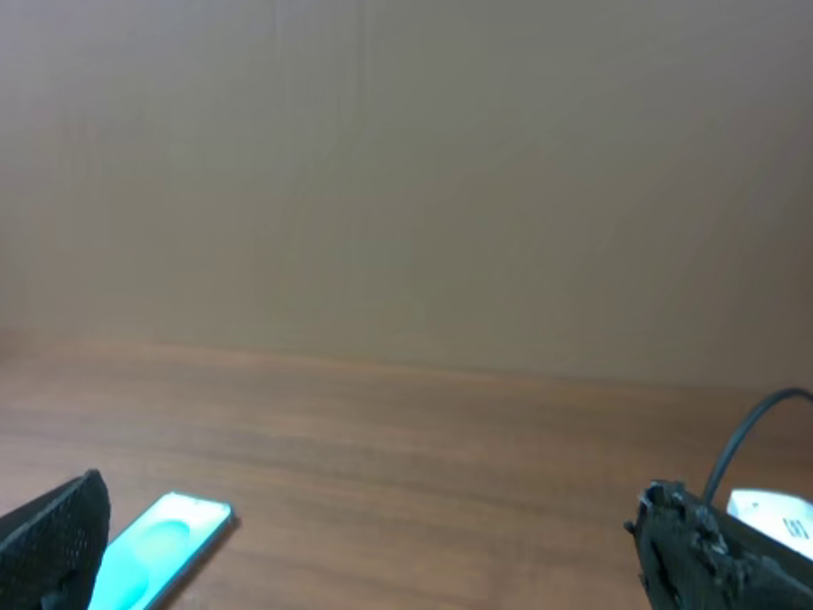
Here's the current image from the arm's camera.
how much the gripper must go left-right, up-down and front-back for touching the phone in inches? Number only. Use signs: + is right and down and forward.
[-6, +10, +9]

